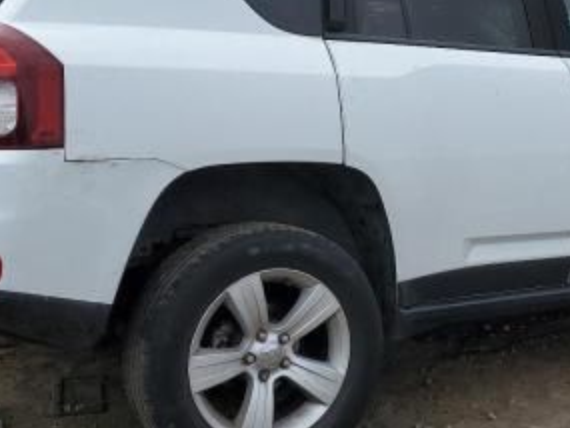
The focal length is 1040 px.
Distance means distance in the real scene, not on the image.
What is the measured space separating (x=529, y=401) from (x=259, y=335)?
52.7 inches

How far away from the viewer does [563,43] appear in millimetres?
3747

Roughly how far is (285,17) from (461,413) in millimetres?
1660

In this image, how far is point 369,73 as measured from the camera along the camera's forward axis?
130 inches

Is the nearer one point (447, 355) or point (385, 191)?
point (385, 191)

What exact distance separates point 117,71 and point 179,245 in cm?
63

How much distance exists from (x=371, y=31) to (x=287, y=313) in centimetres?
97

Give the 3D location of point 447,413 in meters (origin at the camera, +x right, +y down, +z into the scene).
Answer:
(0.62, 0.75, 3.92)

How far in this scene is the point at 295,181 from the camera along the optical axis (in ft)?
11.1

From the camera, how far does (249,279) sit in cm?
315

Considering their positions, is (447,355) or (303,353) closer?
(303,353)

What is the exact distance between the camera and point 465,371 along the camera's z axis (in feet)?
14.2

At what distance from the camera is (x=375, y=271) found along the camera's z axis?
3540 mm

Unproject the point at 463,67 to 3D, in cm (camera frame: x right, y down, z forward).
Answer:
(60, -50, 347)

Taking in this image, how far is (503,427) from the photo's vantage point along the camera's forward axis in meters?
3.79

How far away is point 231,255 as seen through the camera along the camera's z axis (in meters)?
3.10

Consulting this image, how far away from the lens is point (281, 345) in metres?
3.25

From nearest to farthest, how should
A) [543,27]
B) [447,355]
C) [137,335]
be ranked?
[137,335]
[543,27]
[447,355]

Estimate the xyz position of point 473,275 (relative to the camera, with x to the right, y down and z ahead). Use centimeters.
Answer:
(65, 21, 357)

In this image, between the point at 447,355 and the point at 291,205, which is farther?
the point at 447,355

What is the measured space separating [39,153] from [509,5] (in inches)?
70.4

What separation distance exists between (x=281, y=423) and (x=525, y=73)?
57.5 inches

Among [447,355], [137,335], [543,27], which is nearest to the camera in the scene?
[137,335]
